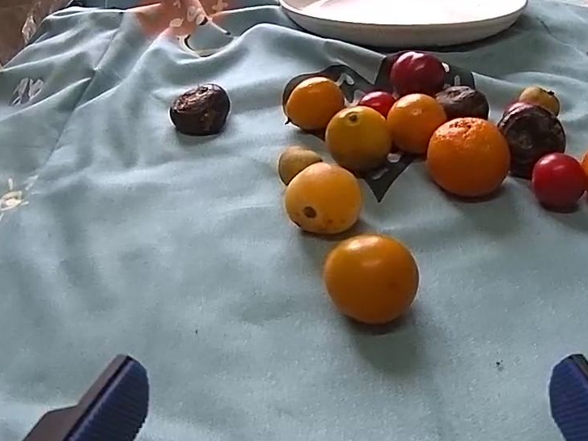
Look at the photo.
Operator: What's the big orange seen at x=466, y=150's width?
Robot: The real-world width of the big orange seen at x=466, y=150 is close to 4.5 cm.
Operator: Which one is farther, camera-wise: the big orange seen at x=466, y=150 or the white plate seen at x=380, y=4?
Robot: Checking the big orange seen at x=466, y=150 against the white plate seen at x=380, y=4, the farther from the camera turns out to be the white plate.
